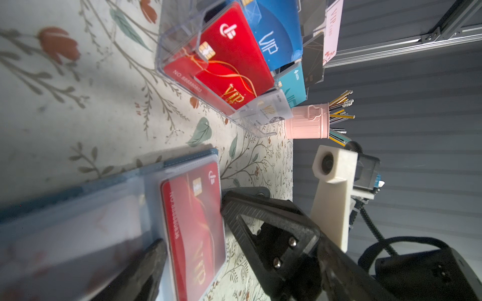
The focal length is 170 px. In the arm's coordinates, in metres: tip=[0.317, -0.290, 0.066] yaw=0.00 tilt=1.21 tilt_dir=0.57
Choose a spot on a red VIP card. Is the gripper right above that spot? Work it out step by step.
Red VIP card: pixel (191, 193)
Where the gripper would land: (186, 236)
Gap right in the image ≈ 0.005 m
Gap up in the image ≈ 0.025 m
Image right, in the arm's axes = (cos(yaw), sin(yaw)) = (cos(0.00), sin(0.00)) = (1.000, 0.000)
Image up, in the arm's axes = (-sin(yaw), cos(yaw)) = (0.000, 1.000)
Move = gap right × image right + gap up × image up = 0.005 × (1.000, 0.000) + 0.025 × (0.000, 1.000) = (0.005, 0.025) m
New position = tip + move = (0.317, -0.290) + (0.005, 0.025) = (0.322, -0.265) m
Length of the move = √(0.005² + 0.025²) = 0.025 m
Lined up (within 0.02 m)? 0.025 ≥ 0.02, so no
